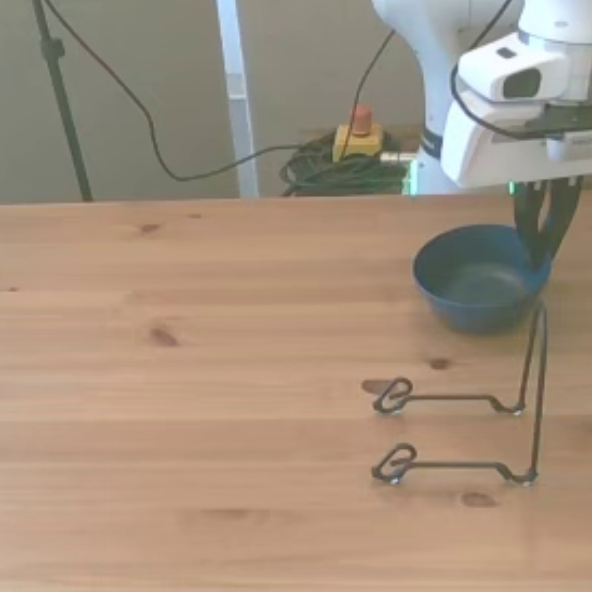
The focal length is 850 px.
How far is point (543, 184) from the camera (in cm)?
73.2
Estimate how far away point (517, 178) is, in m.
0.71
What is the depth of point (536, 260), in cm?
77.2
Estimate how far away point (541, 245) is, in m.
0.77
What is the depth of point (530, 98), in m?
0.66
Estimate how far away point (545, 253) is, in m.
0.77
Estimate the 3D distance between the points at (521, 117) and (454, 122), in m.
0.05
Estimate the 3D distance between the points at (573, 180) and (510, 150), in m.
0.08
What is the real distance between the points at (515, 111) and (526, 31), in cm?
6.3
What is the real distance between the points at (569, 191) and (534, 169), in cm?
5.2
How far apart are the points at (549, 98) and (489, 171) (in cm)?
7.7
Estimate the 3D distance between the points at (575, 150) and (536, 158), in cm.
3.7
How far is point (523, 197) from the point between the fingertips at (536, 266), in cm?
7.6
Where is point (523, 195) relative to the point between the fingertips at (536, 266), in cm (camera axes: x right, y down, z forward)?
-2.1, -6.4, -4.0
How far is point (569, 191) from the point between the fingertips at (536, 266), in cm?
8.3
